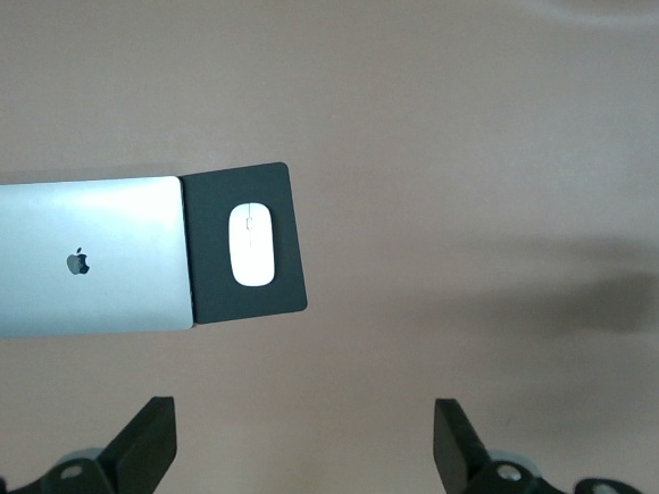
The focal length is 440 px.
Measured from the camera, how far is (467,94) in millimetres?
593

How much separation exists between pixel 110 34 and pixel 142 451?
61.5 cm

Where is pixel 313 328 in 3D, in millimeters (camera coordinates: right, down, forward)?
(-23, 116, 623)

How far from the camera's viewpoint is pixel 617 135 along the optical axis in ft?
1.969

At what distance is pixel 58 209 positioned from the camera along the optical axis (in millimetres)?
592

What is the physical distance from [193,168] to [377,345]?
1.164 feet

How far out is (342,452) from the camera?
0.642 meters

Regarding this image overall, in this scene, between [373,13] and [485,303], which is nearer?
[373,13]

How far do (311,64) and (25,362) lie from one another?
0.581m

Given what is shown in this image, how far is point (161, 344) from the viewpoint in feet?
2.043

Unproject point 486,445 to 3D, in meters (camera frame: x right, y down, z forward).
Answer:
(0.233, 0.295, 0.643)

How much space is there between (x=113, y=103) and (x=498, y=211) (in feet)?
1.780

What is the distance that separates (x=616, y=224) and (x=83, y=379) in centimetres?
78.9

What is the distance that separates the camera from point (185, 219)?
602 mm

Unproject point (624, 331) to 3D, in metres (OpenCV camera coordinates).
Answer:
(0.427, 0.122, 0.627)

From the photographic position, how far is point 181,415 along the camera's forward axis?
2.078ft

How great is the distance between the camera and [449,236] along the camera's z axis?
0.612 metres

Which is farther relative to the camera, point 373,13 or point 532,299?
point 532,299

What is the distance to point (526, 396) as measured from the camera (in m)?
0.636

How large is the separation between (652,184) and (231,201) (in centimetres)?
58.5

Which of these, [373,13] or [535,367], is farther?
[535,367]
